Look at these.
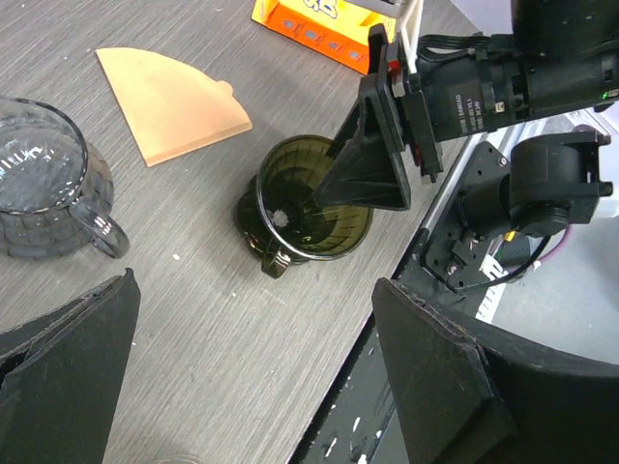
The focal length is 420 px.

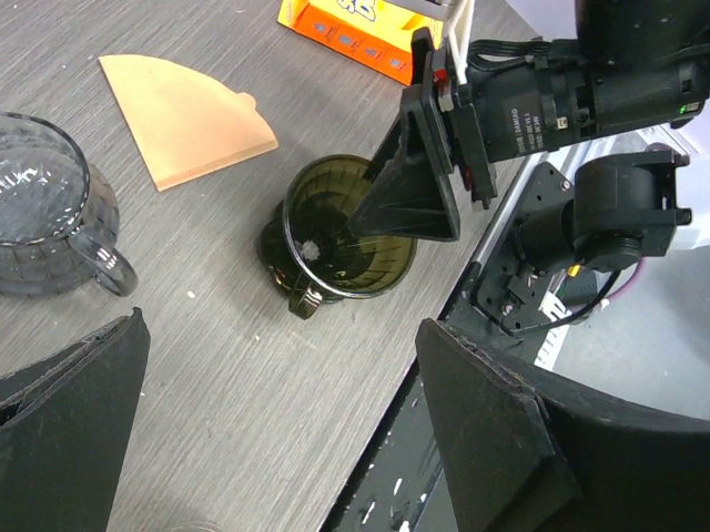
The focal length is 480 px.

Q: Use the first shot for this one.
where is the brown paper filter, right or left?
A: left
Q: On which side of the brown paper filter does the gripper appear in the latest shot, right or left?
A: right
